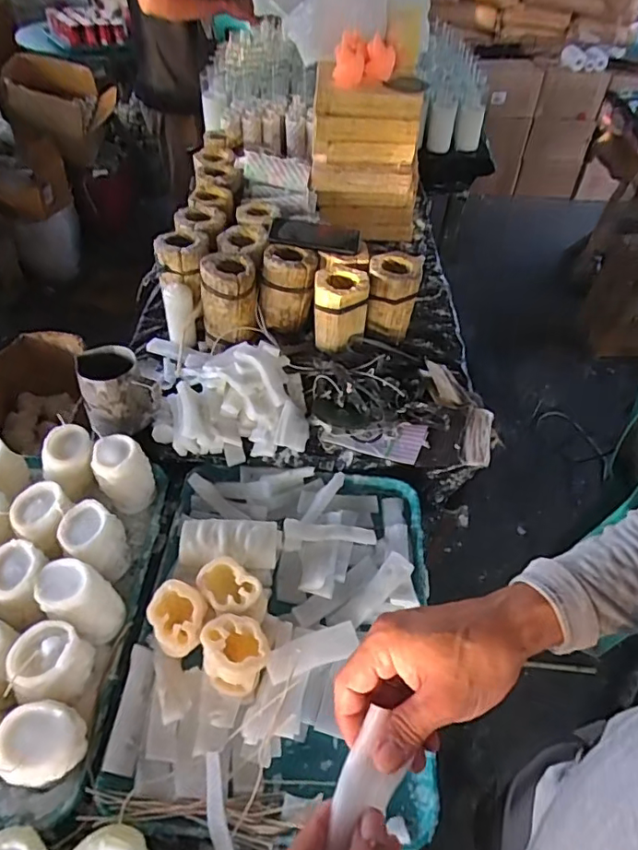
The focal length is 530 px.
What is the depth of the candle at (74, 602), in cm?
61.1
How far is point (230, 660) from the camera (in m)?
0.539
